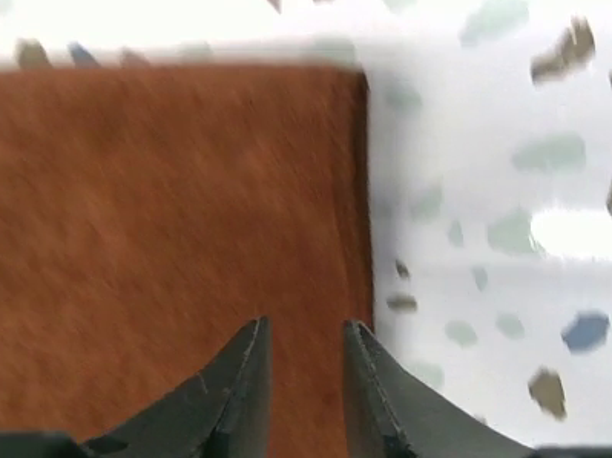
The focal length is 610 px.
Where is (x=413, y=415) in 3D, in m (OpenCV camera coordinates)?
(0.015, 0.027, 0.085)

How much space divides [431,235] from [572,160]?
1.90 inches

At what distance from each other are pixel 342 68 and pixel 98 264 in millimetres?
115

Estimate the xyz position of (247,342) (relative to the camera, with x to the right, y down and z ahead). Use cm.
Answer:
(-1.2, 2.3, 12.3)

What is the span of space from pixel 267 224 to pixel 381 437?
0.131 meters

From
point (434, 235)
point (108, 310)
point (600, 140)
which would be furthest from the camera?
point (108, 310)

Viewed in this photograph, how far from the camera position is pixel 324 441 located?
8.65 inches

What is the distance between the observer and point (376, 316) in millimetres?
212

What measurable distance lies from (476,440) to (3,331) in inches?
8.90

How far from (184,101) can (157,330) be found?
0.085 metres

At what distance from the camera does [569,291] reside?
0.192 m

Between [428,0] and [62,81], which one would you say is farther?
[62,81]

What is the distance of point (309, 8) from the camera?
0.188 metres

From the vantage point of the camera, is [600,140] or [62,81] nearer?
[600,140]

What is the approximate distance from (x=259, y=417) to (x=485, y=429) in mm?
56

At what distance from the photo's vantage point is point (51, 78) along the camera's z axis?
0.210 metres

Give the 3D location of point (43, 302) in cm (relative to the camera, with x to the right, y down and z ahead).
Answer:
(-10.3, 2.9, 23.6)

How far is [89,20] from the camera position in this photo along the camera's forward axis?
20.7 cm

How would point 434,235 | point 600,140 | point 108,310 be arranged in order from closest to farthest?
point 600,140
point 434,235
point 108,310

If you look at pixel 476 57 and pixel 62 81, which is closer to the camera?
pixel 476 57

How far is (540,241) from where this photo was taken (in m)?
0.190

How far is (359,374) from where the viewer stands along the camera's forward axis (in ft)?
0.349

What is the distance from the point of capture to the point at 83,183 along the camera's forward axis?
216mm
